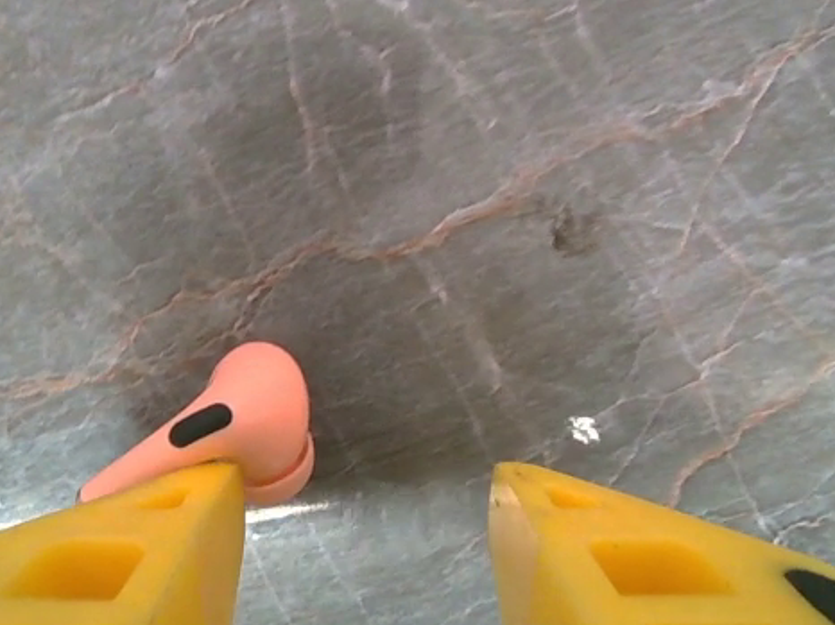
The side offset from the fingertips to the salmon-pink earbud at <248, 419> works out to 0.016 metres left.
